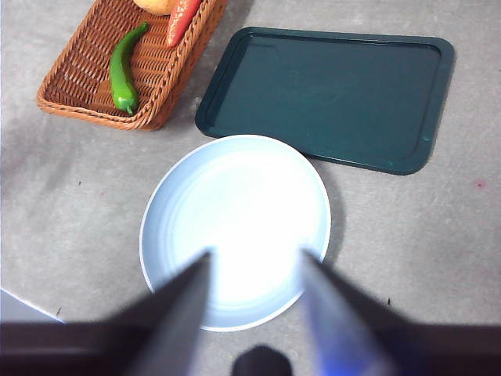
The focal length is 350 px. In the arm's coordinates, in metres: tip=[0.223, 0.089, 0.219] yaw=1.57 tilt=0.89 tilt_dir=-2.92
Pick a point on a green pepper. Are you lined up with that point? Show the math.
Green pepper: at (120, 74)
Going straight down, the gripper lands at: (316, 324)
Offset right in the picture ≈ -0.221 m
Offset up in the picture ≈ 0.301 m
Picture right, in the arm's axes = (cos(yaw), sin(yaw)) = (cos(1.57), sin(1.57)) = (0.001, 1.000)
Picture up, in the arm's axes = (-sin(yaw), cos(yaw)) = (-1.000, 0.001)
Move = offset right × picture right + offset up × picture up = -0.221 × (0.001, 1.000) + 0.301 × (-1.000, 0.001) = (-0.301, -0.221) m
New position = tip + move = (0.223, 0.089) + (-0.301, -0.221) = (-0.078, -0.132) m
Length of the move = √((-0.301)² + (-0.221)²) = 0.373 m
Lined up (within 0.02 m)? 0.373 ≥ 0.02, so no
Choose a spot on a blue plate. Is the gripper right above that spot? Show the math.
Blue plate: at (235, 226)
Going straight down, the gripper lands at: (316, 324)
Offset right in the picture ≈ -0.077 m
Offset up in the picture ≈ 0.098 m
Picture right, in the arm's axes = (cos(yaw), sin(yaw)) = (cos(1.57), sin(1.57)) = (0.001, 1.000)
Picture up, in the arm's axes = (-sin(yaw), cos(yaw)) = (-1.000, 0.001)
Move = offset right × picture right + offset up × picture up = -0.077 × (0.001, 1.000) + 0.098 × (-1.000, 0.001) = (-0.098, -0.077) m
New position = tip + move = (0.223, 0.089) + (-0.098, -0.077) = (0.125, 0.012) m
Length of the move = √((-0.098)² + (-0.077)²) = 0.125 m
Lined up (within 0.02 m)? 0.125 ≥ 0.02, so no
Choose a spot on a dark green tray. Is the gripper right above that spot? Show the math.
Dark green tray: at (329, 93)
Going straight down, the gripper lands at: (316, 324)
Offset right in the picture ≈ 0.035 m
Offset up in the picture ≈ 0.240 m
Picture right, in the arm's axes = (cos(yaw), sin(yaw)) = (cos(1.57), sin(1.57)) = (0.001, 1.000)
Picture up, in the arm's axes = (-sin(yaw), cos(yaw)) = (-1.000, 0.001)
Move = offset right × picture right + offset up × picture up = 0.035 × (0.001, 1.000) + 0.240 × (-1.000, 0.001) = (-0.240, 0.035) m
New position = tip + move = (0.223, 0.089) + (-0.240, 0.035) = (-0.017, 0.124) m
Length of the move = √((-0.240)² + 0.035²) = 0.243 m
Lined up (within 0.02 m)? 0.243 ≥ 0.02, so no
